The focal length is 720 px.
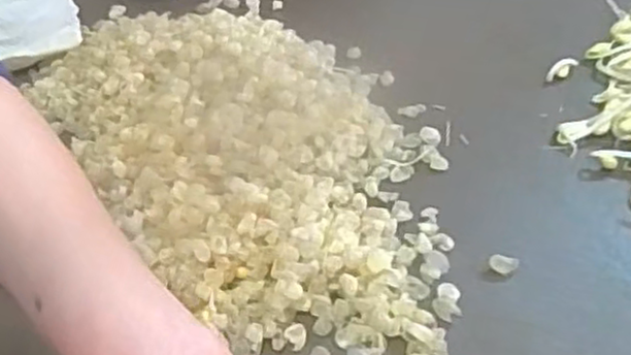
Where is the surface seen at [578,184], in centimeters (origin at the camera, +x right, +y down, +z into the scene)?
(12.2, 0.4, 39.2)

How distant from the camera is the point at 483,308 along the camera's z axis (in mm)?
328

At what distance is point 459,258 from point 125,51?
0.213m

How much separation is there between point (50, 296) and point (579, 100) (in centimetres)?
32.4

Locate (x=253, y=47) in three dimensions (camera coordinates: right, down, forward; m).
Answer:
(-0.038, -0.075, 0.423)

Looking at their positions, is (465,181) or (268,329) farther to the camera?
(465,181)

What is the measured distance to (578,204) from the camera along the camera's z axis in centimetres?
38.2

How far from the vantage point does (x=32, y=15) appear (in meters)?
0.432

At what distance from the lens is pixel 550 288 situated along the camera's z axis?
0.341m

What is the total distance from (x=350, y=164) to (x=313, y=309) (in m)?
0.091

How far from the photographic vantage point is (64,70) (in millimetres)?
412

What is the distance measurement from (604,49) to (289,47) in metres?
0.179

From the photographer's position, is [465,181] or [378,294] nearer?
[378,294]

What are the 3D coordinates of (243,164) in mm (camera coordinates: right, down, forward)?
(-36, -6, 357)

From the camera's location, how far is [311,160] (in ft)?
1.213

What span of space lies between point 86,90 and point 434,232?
202 millimetres

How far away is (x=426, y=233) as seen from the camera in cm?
35.3

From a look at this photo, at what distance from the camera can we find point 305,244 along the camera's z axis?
0.318 metres

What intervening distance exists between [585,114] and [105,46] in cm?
26.7

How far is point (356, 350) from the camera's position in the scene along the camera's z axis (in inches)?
11.89
